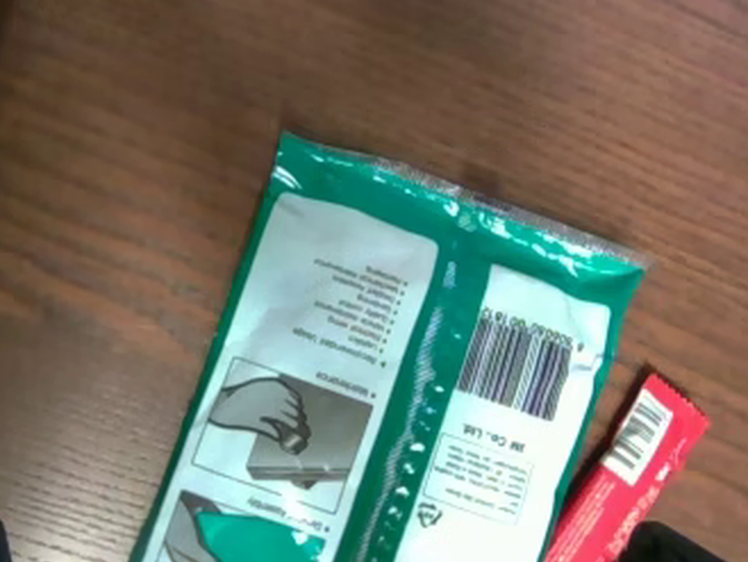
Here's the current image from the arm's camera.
1. If the image were flipped only top to bottom, which side of the green packet @ (342, 544) would the barcode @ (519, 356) be on, right or left? Answer in JSON.
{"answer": "right"}
2. Which edge of the image, left or right, should be trimmed inward to remove the barcode while keeping the green packet @ (342, 544)? Answer in JSON.
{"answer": "right"}
3. Ranking the objects by how close they appear to the image's bottom edge, closest first, does the green packet @ (342, 544) rank above the barcode? Answer in JSON.
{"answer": "yes"}
